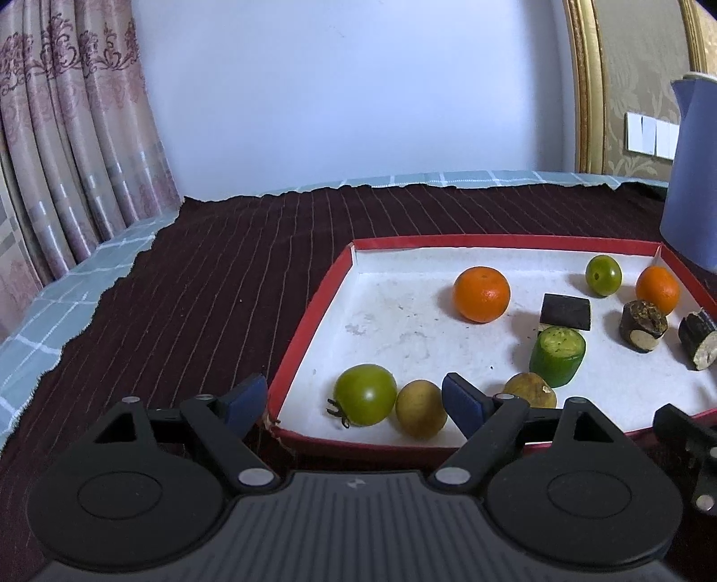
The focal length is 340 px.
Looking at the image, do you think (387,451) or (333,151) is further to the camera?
(333,151)

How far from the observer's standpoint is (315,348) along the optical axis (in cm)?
21.8

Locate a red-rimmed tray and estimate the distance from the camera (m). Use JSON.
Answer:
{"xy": [309, 323], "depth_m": 0.220}

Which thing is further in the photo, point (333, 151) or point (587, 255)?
point (333, 151)

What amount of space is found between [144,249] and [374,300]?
1.527 ft

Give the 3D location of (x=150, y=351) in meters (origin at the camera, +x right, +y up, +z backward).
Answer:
(-0.188, -0.050, -0.265)

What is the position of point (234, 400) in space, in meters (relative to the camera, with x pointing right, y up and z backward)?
(-0.042, -0.036, -0.107)

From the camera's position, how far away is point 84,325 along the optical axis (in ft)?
1.077

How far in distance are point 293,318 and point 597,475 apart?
0.821ft

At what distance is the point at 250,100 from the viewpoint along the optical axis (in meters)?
0.792

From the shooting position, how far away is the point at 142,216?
95.0 centimetres

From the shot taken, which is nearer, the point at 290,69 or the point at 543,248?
the point at 543,248

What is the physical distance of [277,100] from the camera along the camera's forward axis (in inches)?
30.62

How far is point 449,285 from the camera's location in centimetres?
27.5

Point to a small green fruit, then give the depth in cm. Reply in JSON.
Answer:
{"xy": [603, 276], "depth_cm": 21.5}

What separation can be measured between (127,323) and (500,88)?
0.854 m

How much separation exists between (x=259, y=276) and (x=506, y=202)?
1.099ft

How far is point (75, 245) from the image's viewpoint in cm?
64.4

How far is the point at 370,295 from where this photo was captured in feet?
0.920
